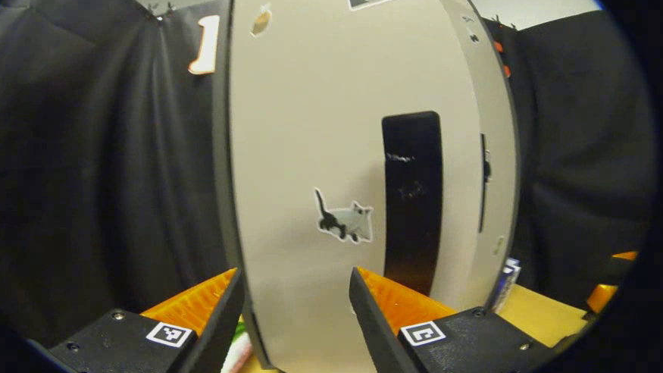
(1) Find the distance between the surface at <173, 40> and the camera. (Unit: inches) Leave out the unit.
Solution: 18.8
(2) Estimate the distance from the camera to the surface at <201, 7>. (Unit: inches) Leave out the unit.
Solution: 19.3
(3) Give me the depth of the surface at <100, 115>. (Unit: inches) Leave out the unit.
Solution: 13.1
(4) Under 33 inches from the camera, the surface at <113, 190>?
Solution: yes
(5) Of the surface at <157, 16> and the surface at <103, 94>, which lies nearer to the camera?
Solution: surface at <103, 94>
(6) The surface at <103, 94> to the surface at <113, 190>, how far, in inches? Leave out the unit.
Solution: 10.4
(7) Would you say the surface at <161, 24> lies more than 40 inches from where the camera is?
Solution: no
